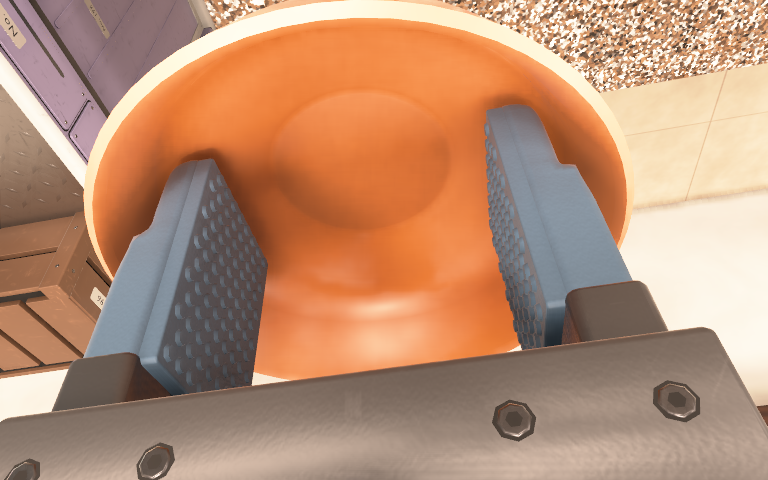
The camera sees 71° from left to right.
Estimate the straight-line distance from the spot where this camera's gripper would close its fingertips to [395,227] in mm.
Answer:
27

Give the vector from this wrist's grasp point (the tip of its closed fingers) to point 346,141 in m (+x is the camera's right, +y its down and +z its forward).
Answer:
(-0.004, -0.014, 0.002)

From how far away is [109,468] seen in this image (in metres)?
0.066

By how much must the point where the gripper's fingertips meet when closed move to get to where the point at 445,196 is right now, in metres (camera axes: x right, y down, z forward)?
(0.022, -0.001, 0.017)

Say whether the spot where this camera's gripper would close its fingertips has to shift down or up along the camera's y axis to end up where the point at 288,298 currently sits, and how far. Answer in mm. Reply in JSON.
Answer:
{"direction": "down", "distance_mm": 28}

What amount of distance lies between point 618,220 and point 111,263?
0.108 meters

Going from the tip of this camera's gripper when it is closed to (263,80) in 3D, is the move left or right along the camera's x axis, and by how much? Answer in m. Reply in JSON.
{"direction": "left", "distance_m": 0.021}

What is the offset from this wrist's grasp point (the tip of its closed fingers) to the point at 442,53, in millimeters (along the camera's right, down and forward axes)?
(17, -28, -21)

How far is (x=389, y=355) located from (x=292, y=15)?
107 millimetres

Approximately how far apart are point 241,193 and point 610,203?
89 mm

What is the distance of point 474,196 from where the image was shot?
0.145m

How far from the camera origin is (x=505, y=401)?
63mm

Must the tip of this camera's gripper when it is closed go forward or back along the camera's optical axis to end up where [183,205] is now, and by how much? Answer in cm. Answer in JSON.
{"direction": "back", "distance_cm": 2.1}

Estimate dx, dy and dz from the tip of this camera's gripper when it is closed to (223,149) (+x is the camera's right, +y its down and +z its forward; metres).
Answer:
(-0.033, -0.011, -0.004)

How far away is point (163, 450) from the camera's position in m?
0.066

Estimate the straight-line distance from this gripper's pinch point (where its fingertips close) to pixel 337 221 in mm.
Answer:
25

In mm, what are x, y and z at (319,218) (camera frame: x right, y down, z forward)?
(-18, -6, 152)

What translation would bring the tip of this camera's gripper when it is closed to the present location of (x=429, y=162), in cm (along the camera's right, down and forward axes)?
(1.7, -0.9, 0.8)

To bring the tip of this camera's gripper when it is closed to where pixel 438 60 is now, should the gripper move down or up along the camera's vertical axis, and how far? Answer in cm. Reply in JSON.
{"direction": "up", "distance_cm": 2.7}

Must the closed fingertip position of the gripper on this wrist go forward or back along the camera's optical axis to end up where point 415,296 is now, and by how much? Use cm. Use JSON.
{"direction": "forward", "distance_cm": 3.3}
